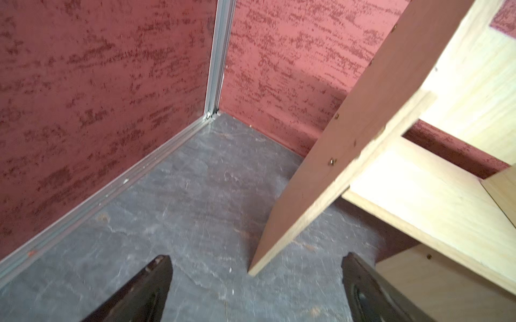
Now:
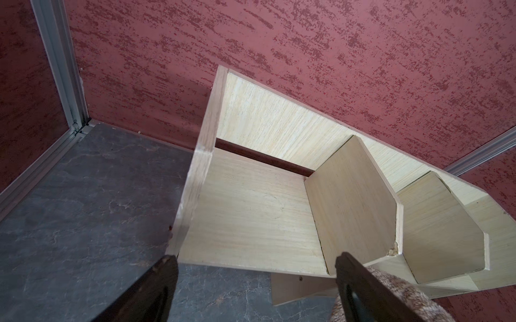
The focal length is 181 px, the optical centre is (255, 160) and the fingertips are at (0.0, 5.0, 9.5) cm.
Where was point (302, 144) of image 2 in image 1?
[504, 115]
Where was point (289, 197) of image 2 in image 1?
[466, 190]
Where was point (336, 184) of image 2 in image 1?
out of view
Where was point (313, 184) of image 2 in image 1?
[506, 182]
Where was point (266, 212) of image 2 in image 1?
[441, 192]
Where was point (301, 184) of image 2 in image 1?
[477, 184]
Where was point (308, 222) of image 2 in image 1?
[508, 229]
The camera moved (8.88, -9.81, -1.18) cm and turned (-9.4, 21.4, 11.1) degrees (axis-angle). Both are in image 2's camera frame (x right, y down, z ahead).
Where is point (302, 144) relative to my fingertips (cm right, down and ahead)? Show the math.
Same point in image 1: (504, 115)
Lens distortion: small
With the camera's turn undone = (504, 115) rotated by (9.4, -21.4, -11.1) degrees = (368, 71)
Disparity in y = 71 - 144 = -73 px
Pixels from centre = 71 - 160 = -89 px
Depth = (focal length * move down - pixels from centre * move ahead) / disparity = (181 * (-9.81) - (-89) * (-1.18)) / (-73) = (-1775.61 - 105.02) / (-73) = -1880.63 / (-73) = 25.8 cm
Right of the camera ≈ 6.6 cm
Down from the camera ≈ -2.0 cm
From the fingertips = (right, down, depth) - fingertips = (6.6, -2.0, 25.8) - (0.0, 5.0, 9.5) = (6.6, -7.0, 16.3) cm
Between the fingers? no
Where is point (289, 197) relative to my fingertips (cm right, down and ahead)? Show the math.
Same point in image 1: (466, 190)
Lens distortion: small
With the camera's turn undone = (466, 190) rotated by (9.4, -21.4, -11.1) degrees = (350, 131)
Disparity in y = 131 - 197 = -66 px
Pixels from centre = 131 - 160 = -29 px
Depth = (focal length * move down - pixels from centre * move ahead) / disparity = (181 * (-9.81) - (-29) * (-1.18)) / (-66) = (-1775.61 - 34.22) / (-66) = -1809.83 / (-66) = 27.4 cm
Right of the camera ≈ 5.1 cm
Down from the camera ≈ 5.2 cm
From the fingertips = (right, down, depth) - fingertips = (5.1, 5.2, 27.4) - (0.0, 5.0, 9.5) = (5.1, 0.2, 17.9) cm
Between the fingers? no
